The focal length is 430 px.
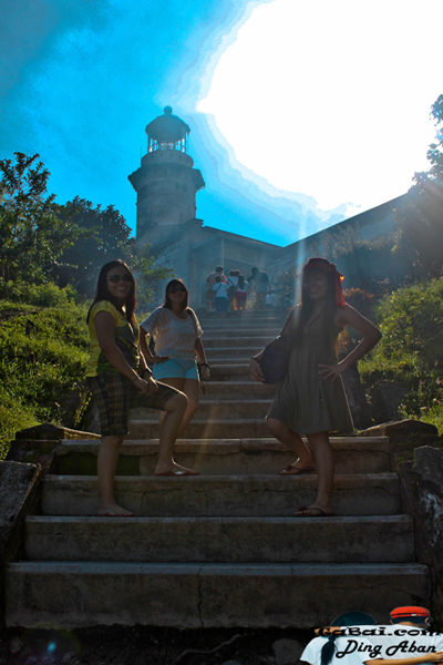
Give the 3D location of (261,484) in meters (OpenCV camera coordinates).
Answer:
(0.27, 1.03, 2.92)

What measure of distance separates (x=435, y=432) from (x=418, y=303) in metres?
5.42

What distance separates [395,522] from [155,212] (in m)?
35.6

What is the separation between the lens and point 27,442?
3.21m

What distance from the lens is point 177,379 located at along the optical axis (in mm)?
3635

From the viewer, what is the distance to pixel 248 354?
22.6ft

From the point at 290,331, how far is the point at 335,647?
6.52 ft

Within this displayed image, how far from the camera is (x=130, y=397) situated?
2.90 meters

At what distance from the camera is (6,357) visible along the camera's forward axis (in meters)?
5.67

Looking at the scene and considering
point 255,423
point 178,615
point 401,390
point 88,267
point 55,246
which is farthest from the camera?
point 88,267

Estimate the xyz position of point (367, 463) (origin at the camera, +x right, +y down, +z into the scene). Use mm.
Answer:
(1076, 970, 3197)

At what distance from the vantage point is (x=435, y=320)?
22.9 feet

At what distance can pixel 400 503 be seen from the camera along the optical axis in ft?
9.41

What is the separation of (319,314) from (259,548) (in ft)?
5.10

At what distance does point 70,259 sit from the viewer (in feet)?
72.5

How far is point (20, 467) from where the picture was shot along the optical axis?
9.35ft

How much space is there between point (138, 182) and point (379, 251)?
87.3 ft

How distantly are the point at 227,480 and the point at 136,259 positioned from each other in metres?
23.5

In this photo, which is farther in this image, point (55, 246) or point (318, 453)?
point (55, 246)

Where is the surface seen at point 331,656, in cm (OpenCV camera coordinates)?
(35, 102, 137)

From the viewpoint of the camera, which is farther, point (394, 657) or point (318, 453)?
point (318, 453)

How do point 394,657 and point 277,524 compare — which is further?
point 277,524

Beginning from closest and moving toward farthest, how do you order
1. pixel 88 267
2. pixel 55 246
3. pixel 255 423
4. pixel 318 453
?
pixel 318 453, pixel 255 423, pixel 55 246, pixel 88 267
